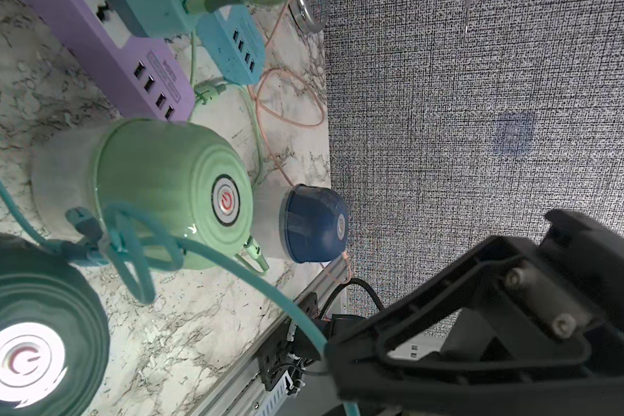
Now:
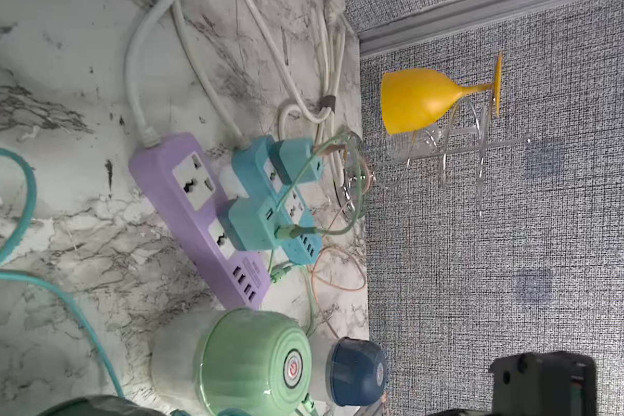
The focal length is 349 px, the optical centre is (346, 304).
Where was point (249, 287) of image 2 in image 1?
[164, 99]
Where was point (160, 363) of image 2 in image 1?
[46, 194]
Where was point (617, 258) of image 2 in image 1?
[609, 99]
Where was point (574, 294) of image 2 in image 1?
[556, 143]
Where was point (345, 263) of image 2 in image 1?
[299, 96]
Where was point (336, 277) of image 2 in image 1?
[289, 112]
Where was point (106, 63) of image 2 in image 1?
out of view
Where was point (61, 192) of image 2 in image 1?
out of view
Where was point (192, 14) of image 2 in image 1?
out of view
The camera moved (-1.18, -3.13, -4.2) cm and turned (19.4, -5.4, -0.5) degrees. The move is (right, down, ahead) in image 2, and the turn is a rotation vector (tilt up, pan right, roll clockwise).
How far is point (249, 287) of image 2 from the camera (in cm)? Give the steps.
In image 1: (164, 99)
Lens distortion: small, but non-square pixels can throw off triangulation
Estimated depth ≈ 35.2 cm
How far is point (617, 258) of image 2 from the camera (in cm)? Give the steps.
In image 1: (609, 99)
Lens distortion: small, but non-square pixels can throw off triangulation
Estimated depth ≈ 63.7 cm
